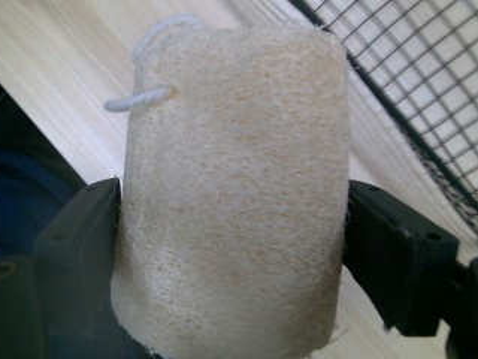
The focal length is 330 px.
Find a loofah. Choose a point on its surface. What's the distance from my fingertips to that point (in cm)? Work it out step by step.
Where the fingertips would meet: pixel (223, 198), depth ≈ 11.2 cm
Loofah: pixel (233, 172), depth ≈ 6.0 cm
Forward = object depth - fingertip depth = 6.0 - 11.2 = -5.2 cm
Right of the fingertips ≈ -0.2 cm
Down from the fingertips ≈ -0.8 cm
Distance = √(forward² + right² + down²) = √((-5.2)² + (-0.2)² + (-0.8)²) = 5.3 cm
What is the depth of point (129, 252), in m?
0.071
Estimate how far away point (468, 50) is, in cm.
19.2
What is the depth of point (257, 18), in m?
0.219
